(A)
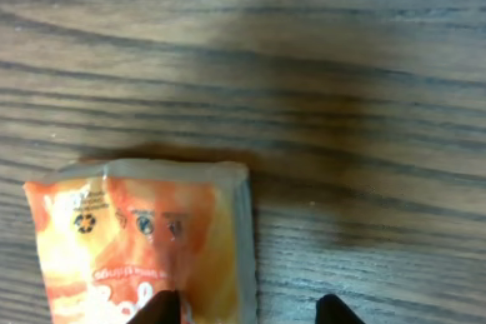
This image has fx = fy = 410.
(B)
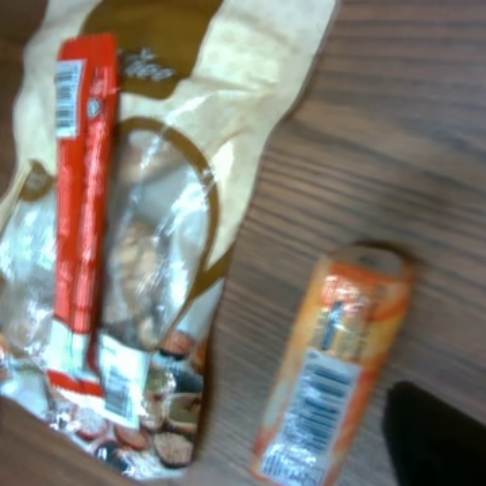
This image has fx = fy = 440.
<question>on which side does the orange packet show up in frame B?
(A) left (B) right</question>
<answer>B</answer>
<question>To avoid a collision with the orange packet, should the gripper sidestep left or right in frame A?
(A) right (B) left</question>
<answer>A</answer>
